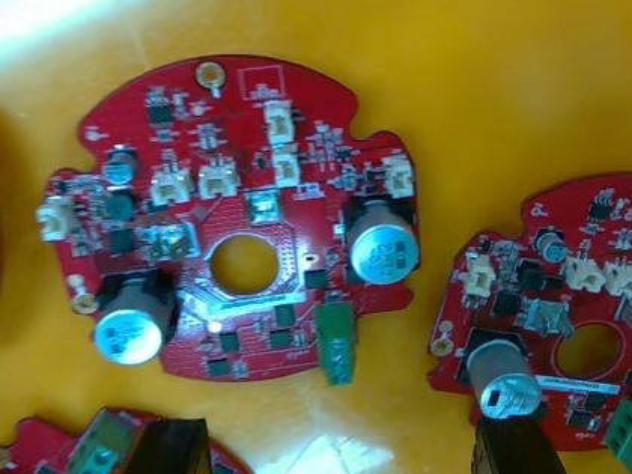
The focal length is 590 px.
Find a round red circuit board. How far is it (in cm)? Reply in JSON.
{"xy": [241, 238], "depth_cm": 15.6}
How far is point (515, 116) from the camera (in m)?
0.16
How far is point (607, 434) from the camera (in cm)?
17.6
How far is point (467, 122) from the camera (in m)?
0.16
